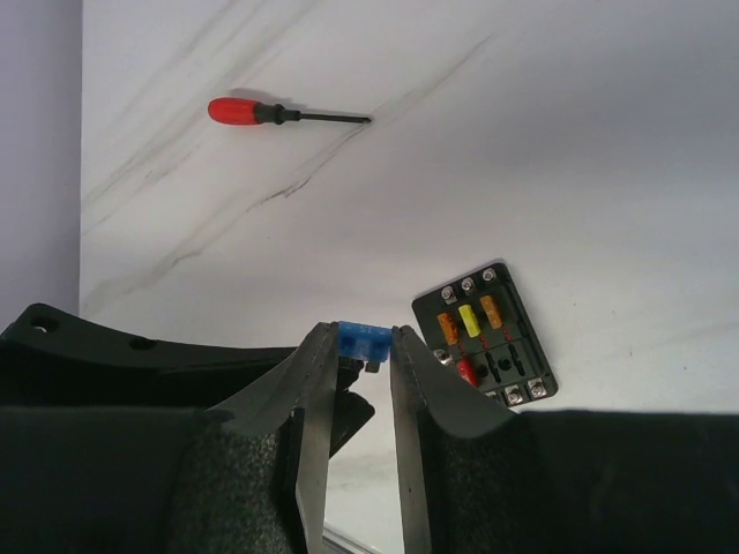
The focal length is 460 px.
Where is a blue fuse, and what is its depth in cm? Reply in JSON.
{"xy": [359, 337], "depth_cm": 14.6}
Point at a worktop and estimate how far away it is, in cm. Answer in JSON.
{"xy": [520, 139], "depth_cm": 27.1}
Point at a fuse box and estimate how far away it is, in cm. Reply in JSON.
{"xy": [485, 335], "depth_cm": 26.9}
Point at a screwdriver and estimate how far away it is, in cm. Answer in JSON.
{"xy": [283, 112], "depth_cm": 36.5}
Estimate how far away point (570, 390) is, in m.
0.263
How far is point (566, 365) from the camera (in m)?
0.264
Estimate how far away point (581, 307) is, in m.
0.258
